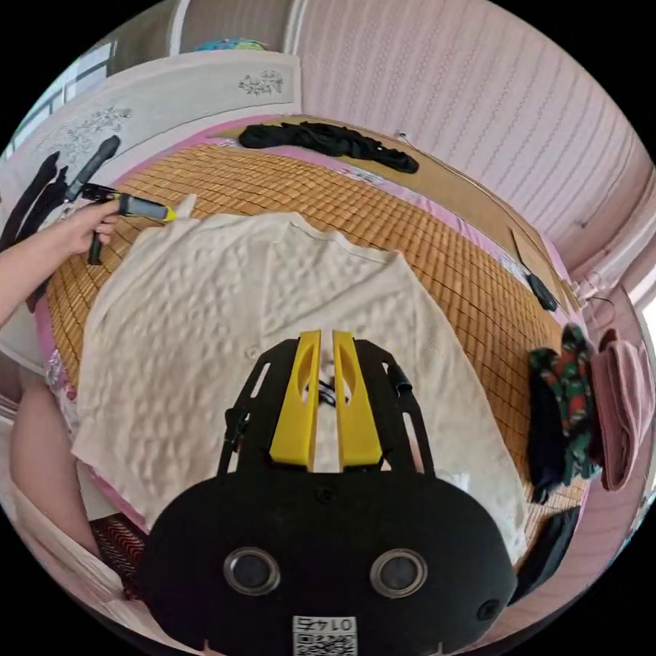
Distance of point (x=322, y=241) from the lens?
0.31 m

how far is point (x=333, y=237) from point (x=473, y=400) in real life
0.32 m

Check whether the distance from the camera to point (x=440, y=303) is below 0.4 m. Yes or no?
Yes

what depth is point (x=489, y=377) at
0.25 m

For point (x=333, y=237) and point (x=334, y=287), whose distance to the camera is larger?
Point (x=333, y=237)

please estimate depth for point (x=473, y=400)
0.23 m

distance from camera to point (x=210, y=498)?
0.04 m

